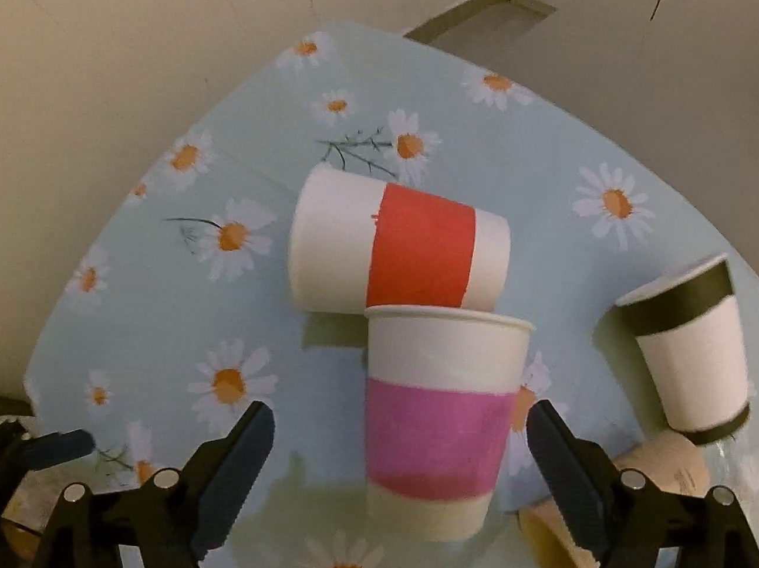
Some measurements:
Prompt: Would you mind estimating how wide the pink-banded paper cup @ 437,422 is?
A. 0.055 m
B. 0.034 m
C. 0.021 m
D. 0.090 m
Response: A

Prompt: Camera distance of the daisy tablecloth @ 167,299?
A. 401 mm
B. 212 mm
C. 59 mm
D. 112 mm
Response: B

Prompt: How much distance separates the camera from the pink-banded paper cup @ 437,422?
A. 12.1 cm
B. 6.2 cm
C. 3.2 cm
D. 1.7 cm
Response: A

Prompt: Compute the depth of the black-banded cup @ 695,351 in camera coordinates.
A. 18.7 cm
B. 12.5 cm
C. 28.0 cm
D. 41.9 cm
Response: B

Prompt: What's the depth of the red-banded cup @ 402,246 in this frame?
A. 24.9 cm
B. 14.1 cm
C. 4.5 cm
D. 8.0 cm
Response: B

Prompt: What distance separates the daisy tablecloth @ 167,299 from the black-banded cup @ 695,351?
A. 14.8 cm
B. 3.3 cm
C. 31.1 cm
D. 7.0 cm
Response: C

